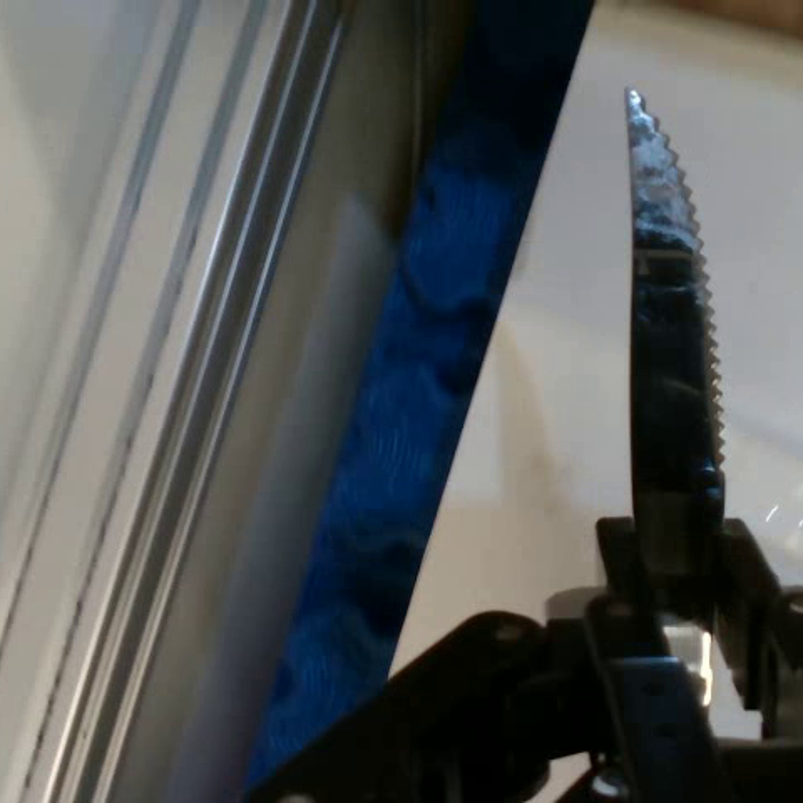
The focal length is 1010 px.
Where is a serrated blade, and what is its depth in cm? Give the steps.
Position in the image: (675, 350)
Edges: (633, 310), (710, 308)
Span in the image = sqrt((710 - 633)^2 + (310 - 308)^2) = 77 px
True span: about 1.3 cm
Depth = focal length * true span / span in the image = 1010 * 1.3 / 77 = 17.1 cm
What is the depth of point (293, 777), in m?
0.104
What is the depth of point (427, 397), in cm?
61.0
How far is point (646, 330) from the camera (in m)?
0.171
